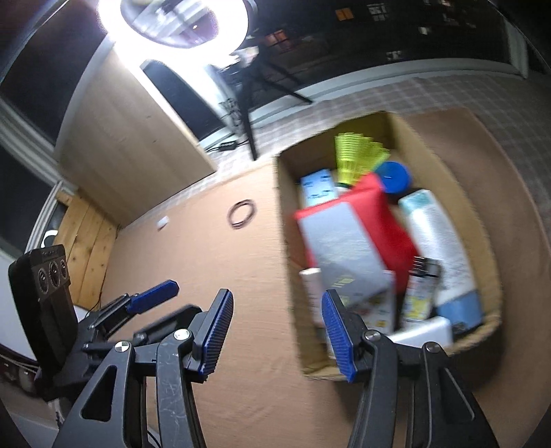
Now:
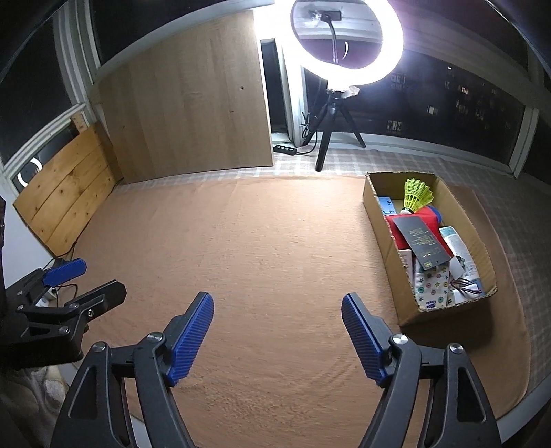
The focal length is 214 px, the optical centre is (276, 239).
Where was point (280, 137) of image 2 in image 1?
[223, 133]
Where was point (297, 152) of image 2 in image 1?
[237, 143]
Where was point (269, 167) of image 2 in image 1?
[212, 174]
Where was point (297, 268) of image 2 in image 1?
hidden
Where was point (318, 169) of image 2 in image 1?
[253, 158]
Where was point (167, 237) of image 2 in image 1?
[147, 277]
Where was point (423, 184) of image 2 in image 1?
[359, 138]
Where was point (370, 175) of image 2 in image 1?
[284, 153]
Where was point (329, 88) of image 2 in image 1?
[219, 68]
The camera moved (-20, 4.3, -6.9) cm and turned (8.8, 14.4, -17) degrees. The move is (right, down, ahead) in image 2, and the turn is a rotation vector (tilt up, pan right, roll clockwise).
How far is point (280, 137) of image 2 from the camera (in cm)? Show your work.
Match in image 1: (223, 133)
Lens distortion: too large to triangulate
Depth ~ 58.0 cm
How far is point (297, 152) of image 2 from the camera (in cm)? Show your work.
Match in image 1: (237, 143)
Lens distortion: too large to triangulate
Depth ~ 53.7 cm
